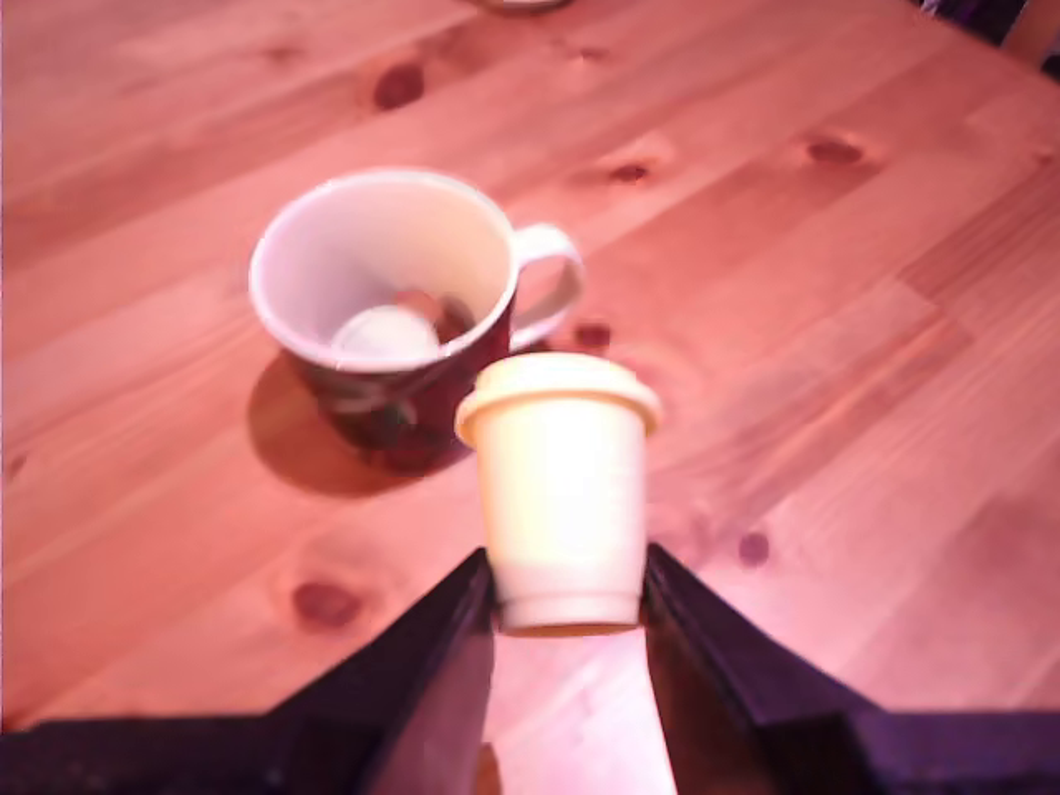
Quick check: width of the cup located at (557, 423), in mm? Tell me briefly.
The width across the cup located at (557, 423) works out to 27 millimetres.

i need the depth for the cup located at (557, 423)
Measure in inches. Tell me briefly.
The camera is separated from the cup located at (557, 423) by 4.7 inches.

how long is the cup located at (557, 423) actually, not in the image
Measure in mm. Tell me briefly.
The maximum extent of the cup located at (557, 423) is roughly 43 millimetres.

